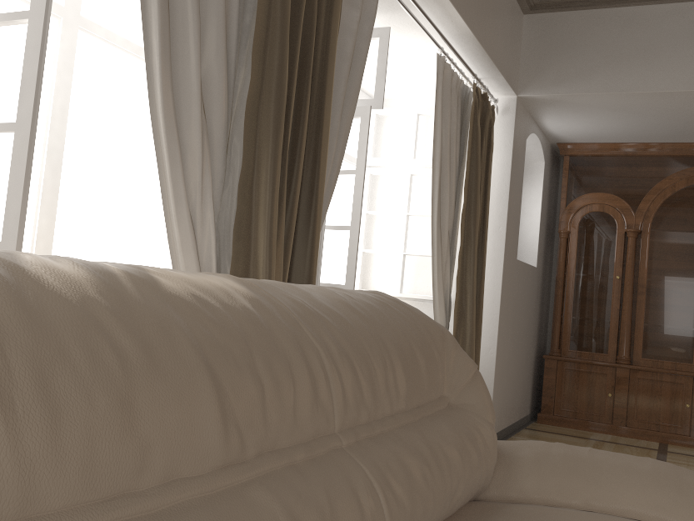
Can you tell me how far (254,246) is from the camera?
2.19 m

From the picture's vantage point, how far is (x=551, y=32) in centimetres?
486

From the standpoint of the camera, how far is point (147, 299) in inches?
34.6

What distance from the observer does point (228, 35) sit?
215cm

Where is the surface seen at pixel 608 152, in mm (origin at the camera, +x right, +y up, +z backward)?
(2106, 867, -6000)

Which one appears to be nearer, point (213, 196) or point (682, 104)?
point (213, 196)

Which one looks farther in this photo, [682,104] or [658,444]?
[658,444]

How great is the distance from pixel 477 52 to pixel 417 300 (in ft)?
5.56

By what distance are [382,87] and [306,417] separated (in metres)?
2.81

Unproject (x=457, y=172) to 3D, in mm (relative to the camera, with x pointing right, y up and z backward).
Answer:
(650, 514, -4352)

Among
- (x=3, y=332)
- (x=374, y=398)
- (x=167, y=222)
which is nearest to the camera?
(x=3, y=332)

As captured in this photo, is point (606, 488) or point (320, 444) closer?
point (320, 444)

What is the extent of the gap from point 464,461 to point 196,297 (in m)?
0.74

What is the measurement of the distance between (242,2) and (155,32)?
1.40 feet

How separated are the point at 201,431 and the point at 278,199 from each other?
150cm

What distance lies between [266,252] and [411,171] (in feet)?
10.0

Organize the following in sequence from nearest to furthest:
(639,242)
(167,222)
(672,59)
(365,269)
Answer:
(167,222), (672,59), (365,269), (639,242)

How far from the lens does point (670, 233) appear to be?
19.1 feet

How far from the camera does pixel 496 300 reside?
4.87 m

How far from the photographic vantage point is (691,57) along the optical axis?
4.51 m

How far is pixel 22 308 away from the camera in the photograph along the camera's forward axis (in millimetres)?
685

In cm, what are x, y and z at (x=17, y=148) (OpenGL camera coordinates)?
(-77, 26, -170)

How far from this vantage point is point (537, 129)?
222 inches
